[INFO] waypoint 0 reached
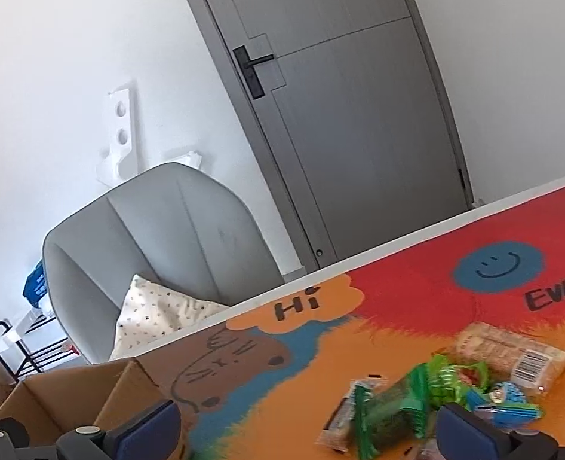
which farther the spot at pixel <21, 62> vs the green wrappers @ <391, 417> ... The spot at pixel <21, 62>
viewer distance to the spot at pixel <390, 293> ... 0.43 m
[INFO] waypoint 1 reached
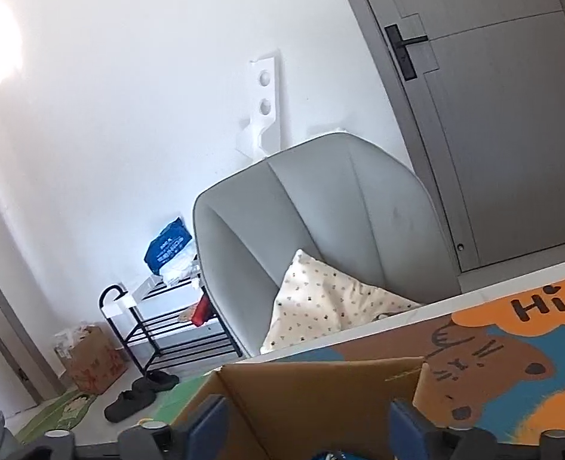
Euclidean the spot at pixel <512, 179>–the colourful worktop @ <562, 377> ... 1.63 m
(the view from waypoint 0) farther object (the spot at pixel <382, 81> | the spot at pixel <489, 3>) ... The spot at pixel <382, 81>
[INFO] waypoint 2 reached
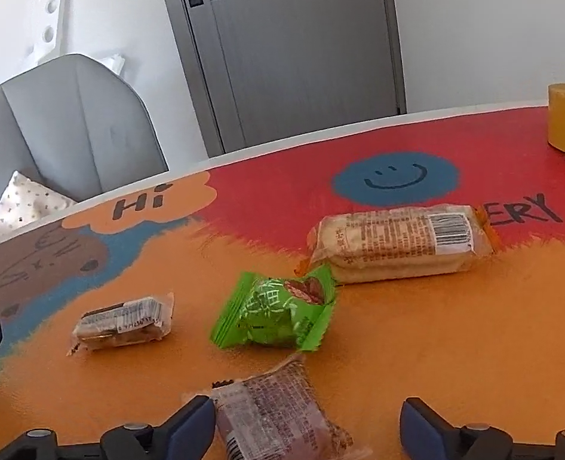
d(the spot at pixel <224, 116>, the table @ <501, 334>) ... 1.73 m
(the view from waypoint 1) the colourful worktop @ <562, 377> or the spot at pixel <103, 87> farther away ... The spot at pixel <103, 87>
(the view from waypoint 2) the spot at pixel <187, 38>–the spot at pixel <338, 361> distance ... 1.69 m
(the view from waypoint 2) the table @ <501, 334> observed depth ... 0.18 m
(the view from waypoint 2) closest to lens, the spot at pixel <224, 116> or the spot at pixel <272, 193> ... The spot at pixel <272, 193>
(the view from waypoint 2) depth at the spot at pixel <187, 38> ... 1.62 m
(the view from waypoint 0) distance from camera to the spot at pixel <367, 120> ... 1.86 m
